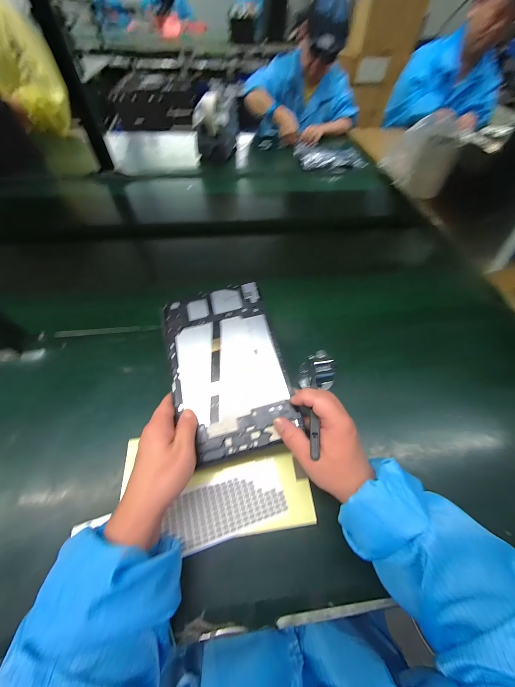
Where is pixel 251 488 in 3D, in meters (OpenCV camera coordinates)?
(-0.008, 0.183, 0.307)

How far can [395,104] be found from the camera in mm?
1002

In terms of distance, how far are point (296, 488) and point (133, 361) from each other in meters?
0.31

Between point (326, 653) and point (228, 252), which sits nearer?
point (326, 653)

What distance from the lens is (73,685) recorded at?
16.7 cm

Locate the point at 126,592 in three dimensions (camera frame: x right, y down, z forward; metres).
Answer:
(-0.101, 0.192, 0.187)

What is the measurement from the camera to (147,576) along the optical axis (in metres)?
0.20

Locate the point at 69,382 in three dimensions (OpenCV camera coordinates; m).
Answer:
(-0.296, 0.062, 0.382)

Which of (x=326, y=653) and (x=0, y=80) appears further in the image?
(x=0, y=80)

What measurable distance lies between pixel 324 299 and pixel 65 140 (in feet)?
3.97

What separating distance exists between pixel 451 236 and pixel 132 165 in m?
1.02

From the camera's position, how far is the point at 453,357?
2.219 ft

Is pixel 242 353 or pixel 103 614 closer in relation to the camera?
pixel 103 614

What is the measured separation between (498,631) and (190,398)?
341mm

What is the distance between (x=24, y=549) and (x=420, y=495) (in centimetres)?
43.6

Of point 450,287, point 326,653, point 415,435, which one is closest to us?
point 326,653

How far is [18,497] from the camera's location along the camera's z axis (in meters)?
0.29

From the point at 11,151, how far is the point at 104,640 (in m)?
1.26

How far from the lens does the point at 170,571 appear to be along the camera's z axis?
0.719 ft

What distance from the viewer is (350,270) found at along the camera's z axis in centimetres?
89.4

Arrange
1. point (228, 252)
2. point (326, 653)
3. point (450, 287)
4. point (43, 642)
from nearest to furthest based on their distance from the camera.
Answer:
1. point (43, 642)
2. point (326, 653)
3. point (450, 287)
4. point (228, 252)

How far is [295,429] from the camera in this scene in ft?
0.91

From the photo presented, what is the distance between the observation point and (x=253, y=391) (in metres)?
0.32
